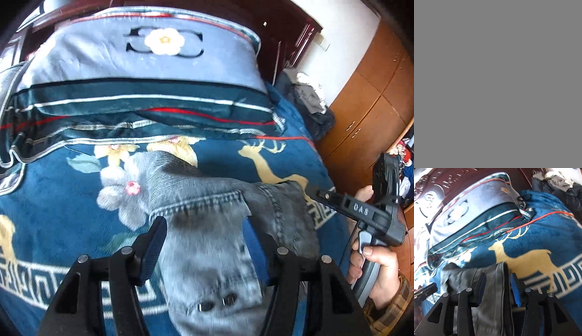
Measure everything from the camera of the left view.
How far from the camera would you say the pants @ (207,232) is, in centimeters? Return JSON.
=> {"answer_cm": 14.4}
Depth to pixel (220,196), please. Use centimeters. Return JSON.
=> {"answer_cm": 16.2}
What is the depth value of pixel (141,225), in centimeters? Return JSON.
=> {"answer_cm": 18.2}
Work out how far pixel (335,130) is from the camera's viewpoint. Use centimeters. Return JSON.
=> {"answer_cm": 102.7}
